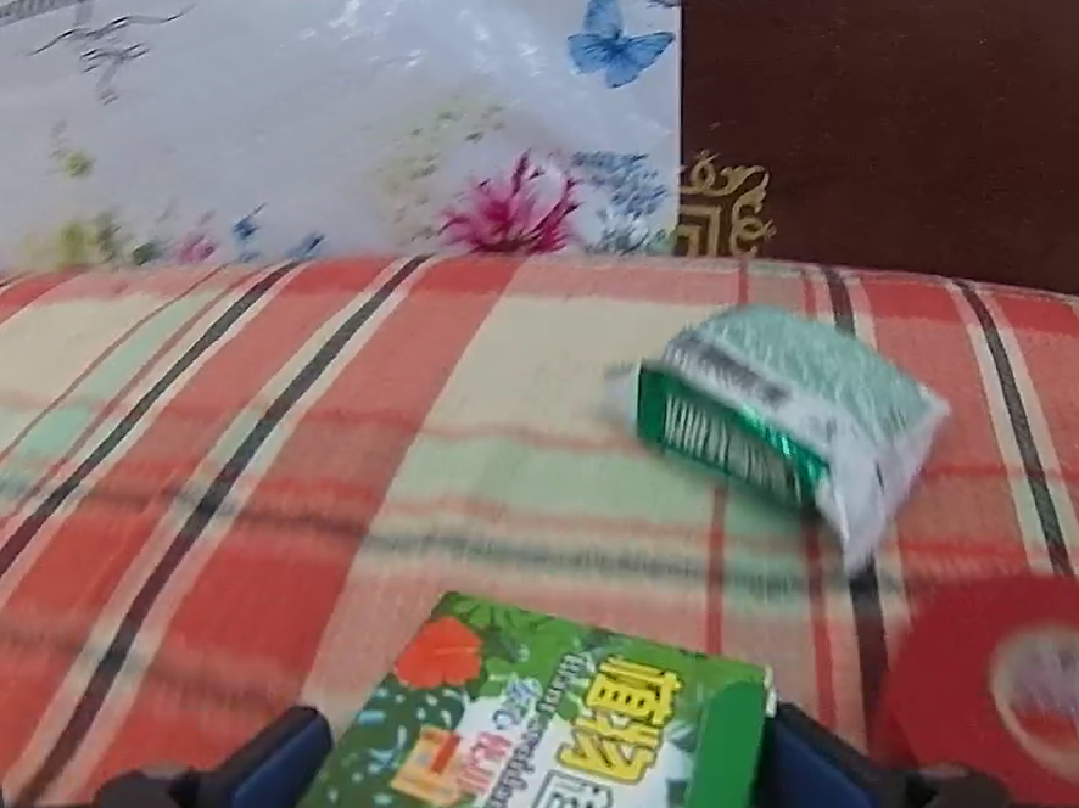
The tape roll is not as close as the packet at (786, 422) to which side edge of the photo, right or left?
left

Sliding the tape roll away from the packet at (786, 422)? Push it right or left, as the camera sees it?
right

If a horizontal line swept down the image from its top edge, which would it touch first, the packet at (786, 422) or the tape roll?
the packet

